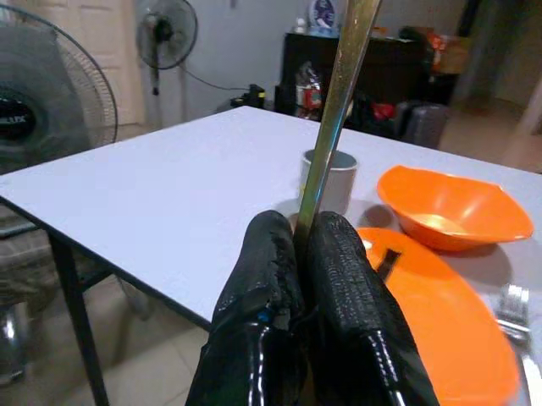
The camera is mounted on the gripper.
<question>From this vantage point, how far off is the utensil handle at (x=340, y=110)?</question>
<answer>75 millimetres</answer>
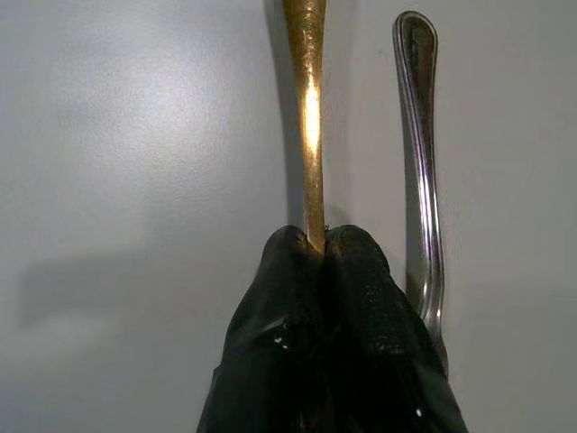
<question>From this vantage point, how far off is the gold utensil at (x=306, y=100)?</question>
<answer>97 millimetres</answer>
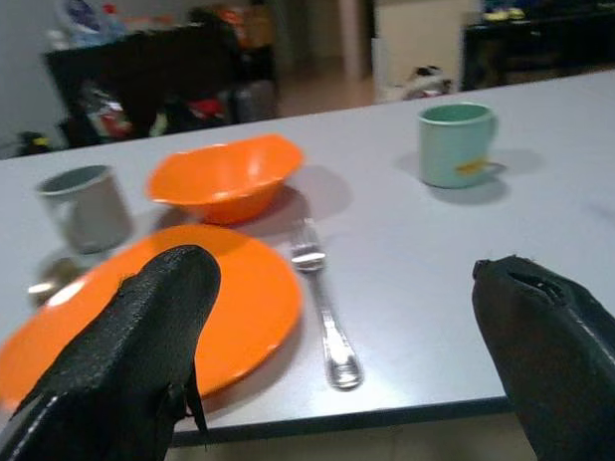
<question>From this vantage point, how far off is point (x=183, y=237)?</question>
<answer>424 millimetres</answer>
